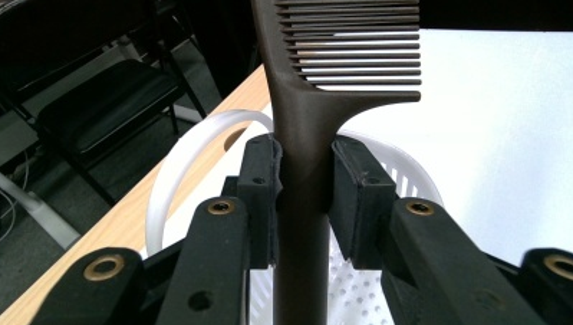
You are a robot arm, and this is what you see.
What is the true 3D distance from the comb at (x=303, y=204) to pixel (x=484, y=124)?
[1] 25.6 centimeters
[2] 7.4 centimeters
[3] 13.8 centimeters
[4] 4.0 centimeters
[1]
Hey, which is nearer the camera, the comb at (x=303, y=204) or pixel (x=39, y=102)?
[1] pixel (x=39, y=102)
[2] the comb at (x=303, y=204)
[2]
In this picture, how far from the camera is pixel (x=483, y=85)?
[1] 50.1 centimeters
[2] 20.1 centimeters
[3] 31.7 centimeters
[3]
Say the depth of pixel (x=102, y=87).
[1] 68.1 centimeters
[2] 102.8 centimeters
[2]
